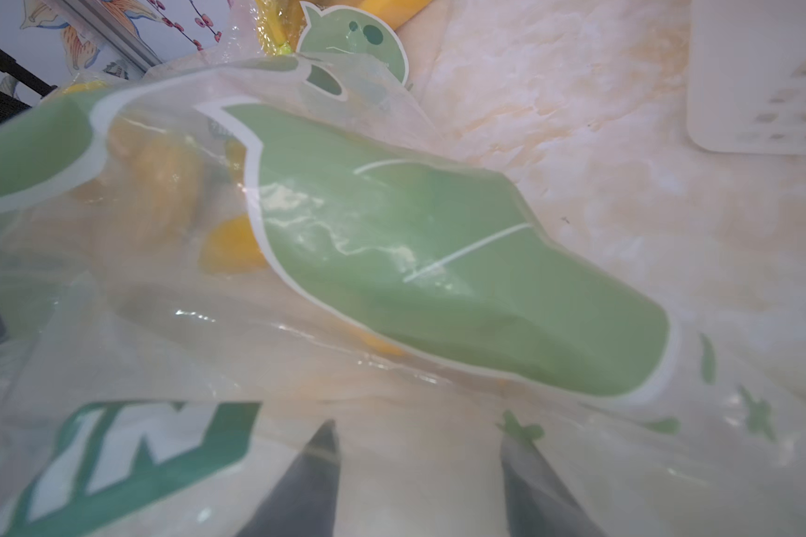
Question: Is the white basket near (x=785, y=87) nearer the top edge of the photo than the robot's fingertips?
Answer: Yes.

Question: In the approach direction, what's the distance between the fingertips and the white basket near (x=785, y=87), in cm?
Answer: 7.4 cm.

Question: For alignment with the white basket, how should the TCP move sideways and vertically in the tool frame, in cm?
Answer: 13.7 cm to the right, 9.1 cm up.

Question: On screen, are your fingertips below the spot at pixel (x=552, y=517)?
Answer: No.

